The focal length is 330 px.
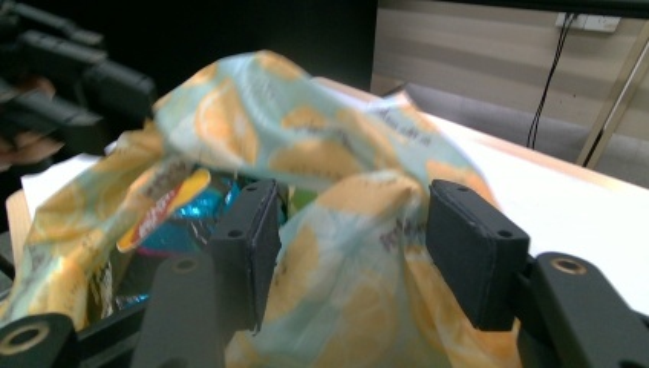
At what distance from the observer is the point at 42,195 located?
0.446 metres

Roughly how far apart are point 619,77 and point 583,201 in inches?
45.08

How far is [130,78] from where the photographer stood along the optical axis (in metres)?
0.179

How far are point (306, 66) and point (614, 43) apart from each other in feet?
3.442

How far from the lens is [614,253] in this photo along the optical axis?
0.304 metres

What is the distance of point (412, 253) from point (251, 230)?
2.22 inches

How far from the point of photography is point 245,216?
0.258 feet

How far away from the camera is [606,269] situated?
0.958 ft

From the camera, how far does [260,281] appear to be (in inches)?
3.02

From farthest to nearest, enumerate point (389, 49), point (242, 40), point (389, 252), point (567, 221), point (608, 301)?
point (389, 49)
point (242, 40)
point (567, 221)
point (389, 252)
point (608, 301)

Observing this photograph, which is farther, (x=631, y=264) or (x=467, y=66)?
(x=467, y=66)

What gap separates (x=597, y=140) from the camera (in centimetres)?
128.8

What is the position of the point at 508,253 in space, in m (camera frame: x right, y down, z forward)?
(0.039, 0.015, 0.070)

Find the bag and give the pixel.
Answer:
[329, 144]

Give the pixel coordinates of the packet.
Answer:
(172,207)

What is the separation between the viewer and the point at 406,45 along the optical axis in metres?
1.615

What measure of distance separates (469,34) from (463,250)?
5.206 ft

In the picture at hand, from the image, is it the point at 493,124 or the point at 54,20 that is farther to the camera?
the point at 493,124

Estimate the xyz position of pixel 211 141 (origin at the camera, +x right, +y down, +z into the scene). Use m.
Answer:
(-0.057, -0.021, 0.168)
